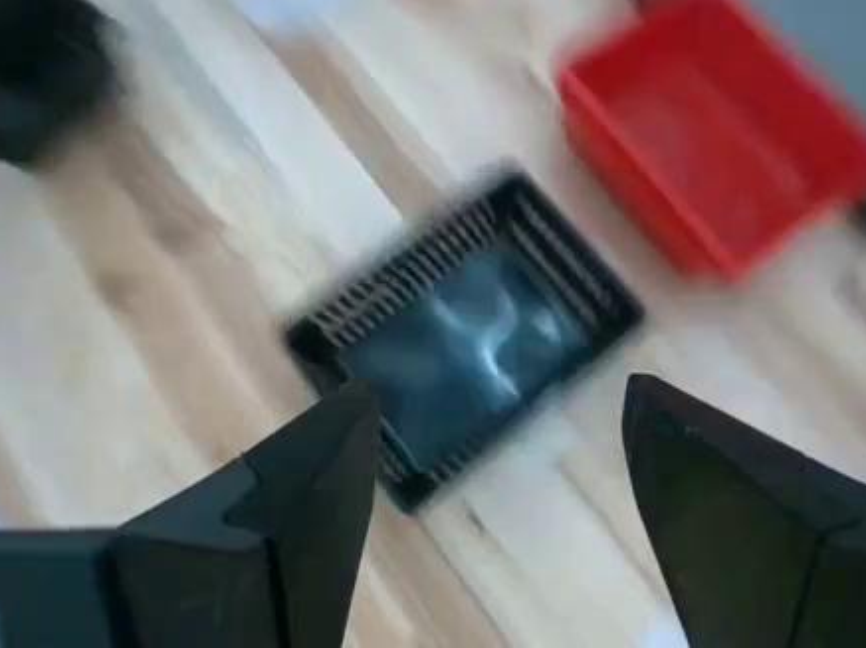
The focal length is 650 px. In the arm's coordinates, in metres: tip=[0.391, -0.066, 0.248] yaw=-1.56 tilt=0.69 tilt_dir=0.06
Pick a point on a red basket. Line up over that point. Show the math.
Red basket: at (726, 149)
Where the gripper would land: (477, 480)
Error right in the image ≈ 0.163 m
Error up in the image ≈ 0.204 m
Image right, in the arm's axes = (cos(yaw), sin(yaw)) = (cos(-1.56), sin(-1.56)) = (0.011, -1.000)
Image up, in the arm's axes = (-sin(yaw), cos(yaw)) = (1.000, 0.011)
Move = error right * image right + error up * image up = 0.163 * (0.011, -1.000) + 0.204 * (1.000, 0.011) = (0.206, -0.161) m
New position = tip + move = (0.391, -0.066) + (0.206, -0.161) = (0.597, -0.227) m
Distance to move = sqrt(0.206^2 + (-0.161)^2) = 0.261 m
Lined up to begin with (within 0.02 m)? 0.261 >= 0.02, so no
